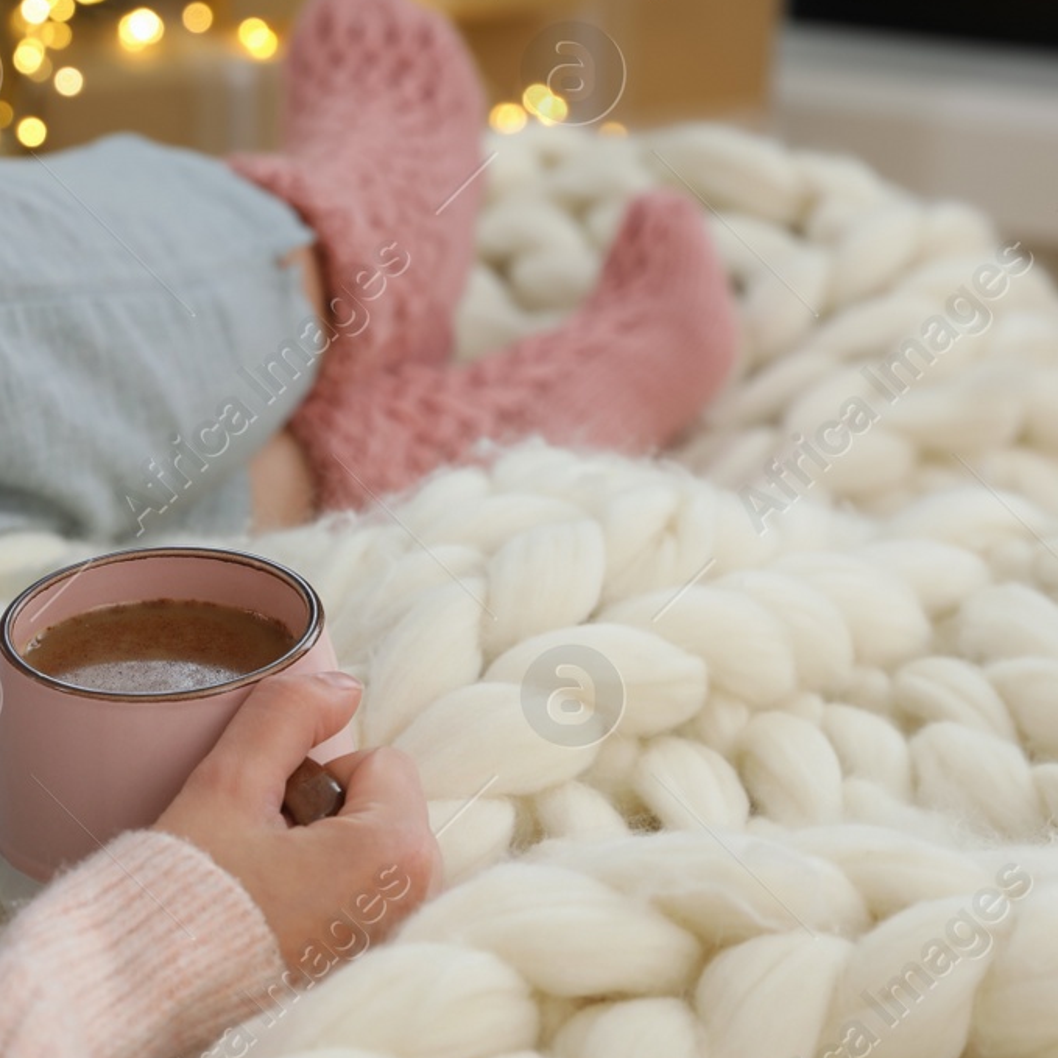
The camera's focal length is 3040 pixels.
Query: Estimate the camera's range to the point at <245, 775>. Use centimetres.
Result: 88.4 centimetres
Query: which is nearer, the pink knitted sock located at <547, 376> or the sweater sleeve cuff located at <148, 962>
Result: The sweater sleeve cuff
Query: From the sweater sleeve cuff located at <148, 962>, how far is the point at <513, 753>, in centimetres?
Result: 14.4 centimetres
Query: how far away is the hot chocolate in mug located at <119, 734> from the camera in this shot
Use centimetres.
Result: 89.1 centimetres
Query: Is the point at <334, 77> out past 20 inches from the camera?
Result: Yes
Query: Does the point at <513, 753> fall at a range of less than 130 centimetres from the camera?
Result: Yes
